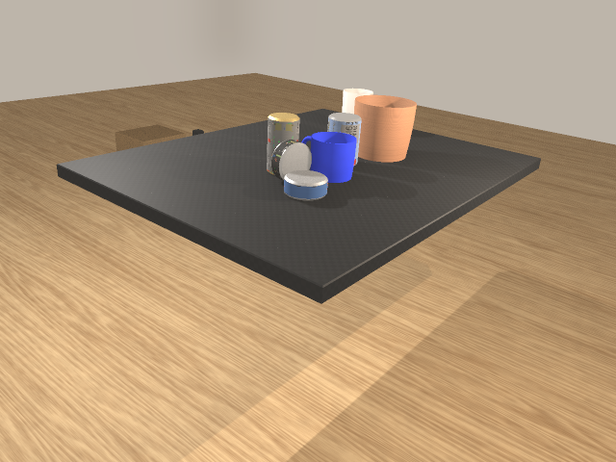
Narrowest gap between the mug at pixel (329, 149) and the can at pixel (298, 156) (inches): 0.3
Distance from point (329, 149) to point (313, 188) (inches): 4.8
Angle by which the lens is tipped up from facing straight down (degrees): 65
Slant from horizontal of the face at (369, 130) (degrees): 86
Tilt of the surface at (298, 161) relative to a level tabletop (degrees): 90
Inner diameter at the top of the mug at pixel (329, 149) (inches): 3.6
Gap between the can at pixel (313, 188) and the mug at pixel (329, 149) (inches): 1.5
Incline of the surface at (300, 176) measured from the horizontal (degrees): 0
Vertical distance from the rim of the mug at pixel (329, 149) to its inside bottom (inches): 3.2
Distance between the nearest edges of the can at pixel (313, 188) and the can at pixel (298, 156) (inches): 0.4
